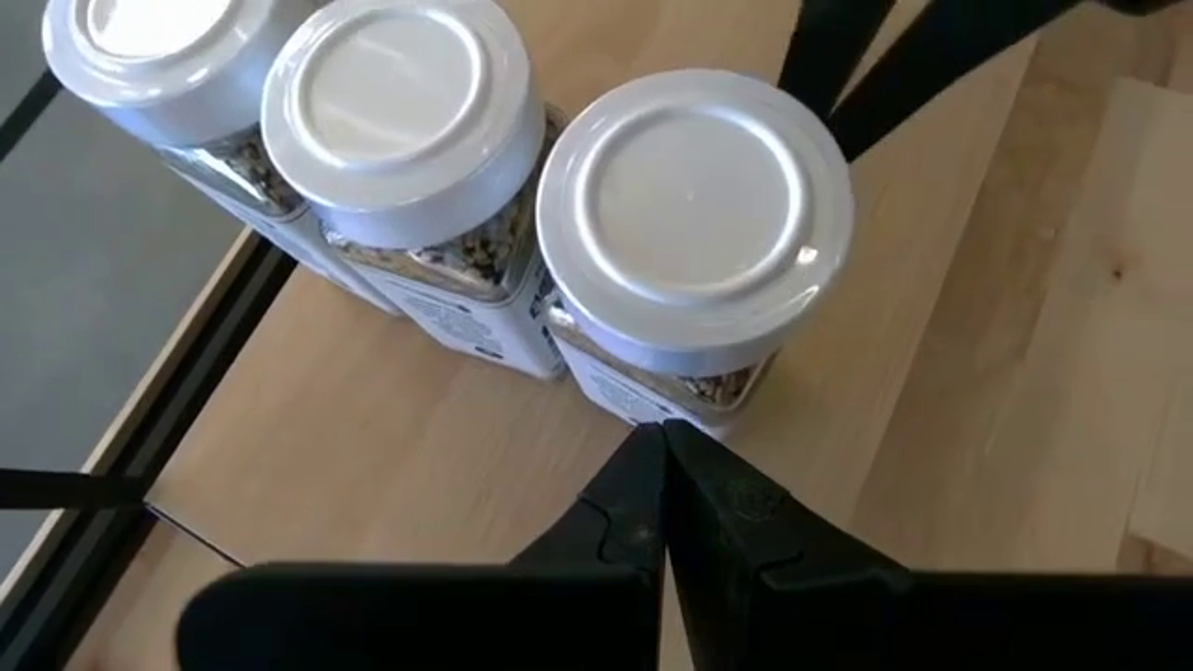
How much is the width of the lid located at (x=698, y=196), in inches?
~1.7 in
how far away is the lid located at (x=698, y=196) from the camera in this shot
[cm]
~8.2 cm
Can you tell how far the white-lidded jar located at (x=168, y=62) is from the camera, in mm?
~98 mm
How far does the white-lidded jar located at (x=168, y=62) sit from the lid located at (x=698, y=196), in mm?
~89 mm
